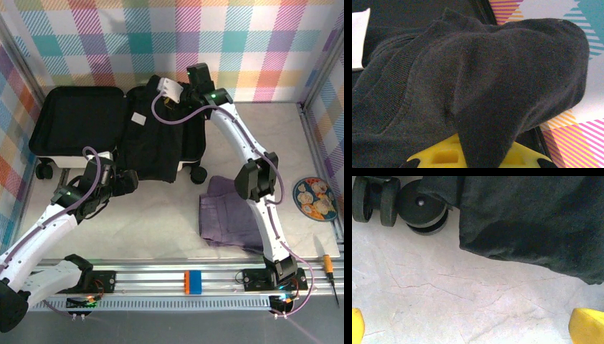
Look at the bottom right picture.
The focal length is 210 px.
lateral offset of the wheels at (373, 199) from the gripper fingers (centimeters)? left: 9.9 centimeters
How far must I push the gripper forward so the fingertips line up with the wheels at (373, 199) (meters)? 0.151 meters
